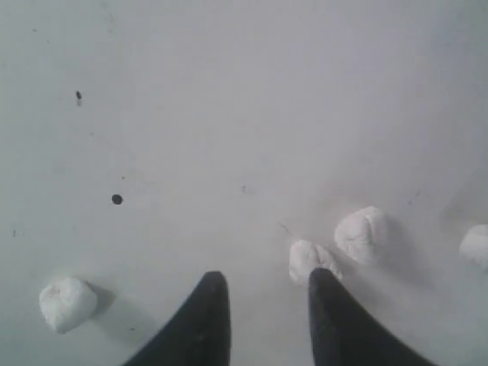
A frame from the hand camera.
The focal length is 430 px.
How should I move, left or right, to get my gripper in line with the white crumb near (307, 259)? right
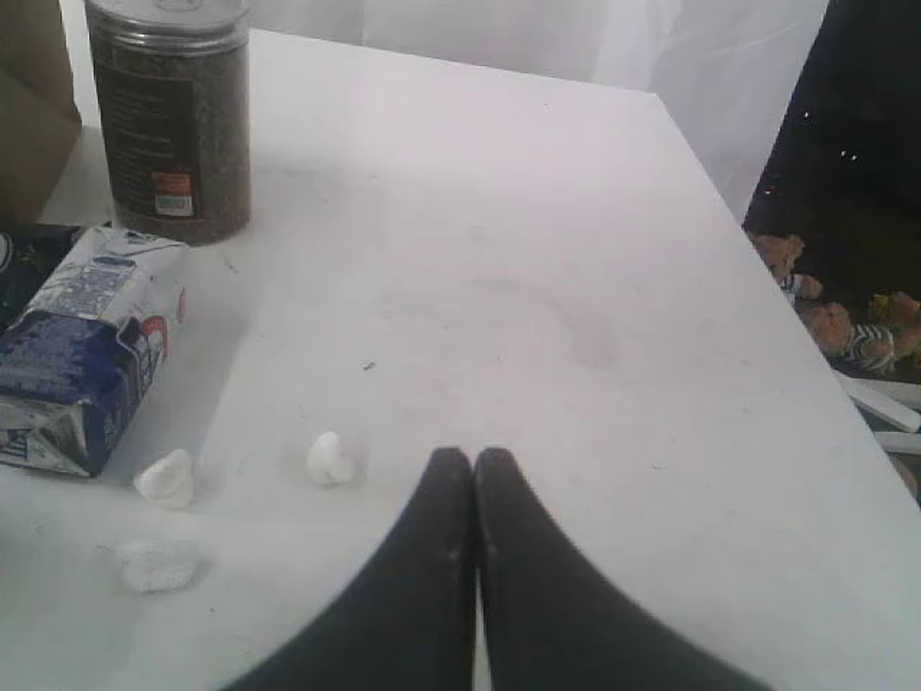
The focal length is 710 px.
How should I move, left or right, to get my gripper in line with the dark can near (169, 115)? left
